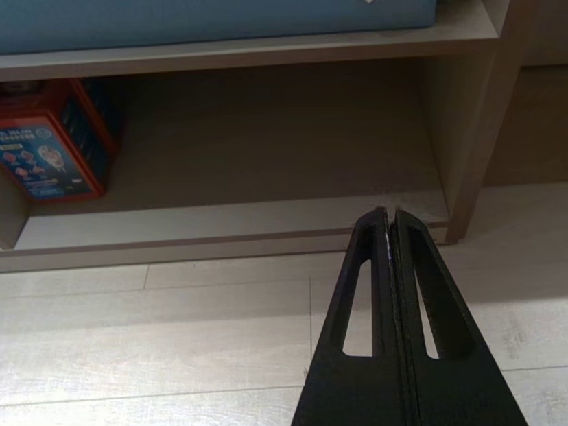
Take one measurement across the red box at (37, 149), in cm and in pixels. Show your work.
True size ≈ 17.1 cm
Edges: (8, 174), (85, 109)
Size in the image = √((85 − 8)² + (174 − 109)²) = 101 px
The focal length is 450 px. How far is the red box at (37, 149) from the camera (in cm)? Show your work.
Depth = focal length × true size ÷ size in the image = 450 × 17.1 ÷ 101 = 76.2 cm
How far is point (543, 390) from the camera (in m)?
0.707
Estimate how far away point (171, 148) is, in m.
0.912
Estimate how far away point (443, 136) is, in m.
0.812
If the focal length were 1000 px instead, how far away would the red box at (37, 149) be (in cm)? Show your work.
Depth = focal length × true size ÷ size in the image = 1000 × 17.1 ÷ 101 = 169.3 cm
